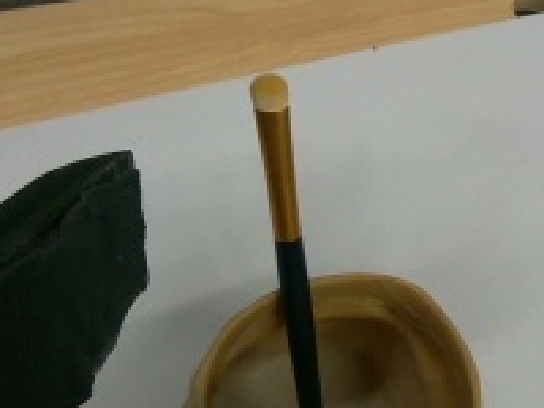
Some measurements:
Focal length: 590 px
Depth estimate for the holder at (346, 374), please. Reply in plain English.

Somewhere near 8.9 in.

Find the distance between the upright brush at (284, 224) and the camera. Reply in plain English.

Estimated at 6.1 in.

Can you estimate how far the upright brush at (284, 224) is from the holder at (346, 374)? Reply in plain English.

Around 3.8 in.

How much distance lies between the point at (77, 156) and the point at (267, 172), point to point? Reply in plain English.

Somewhere around 6.2 in.

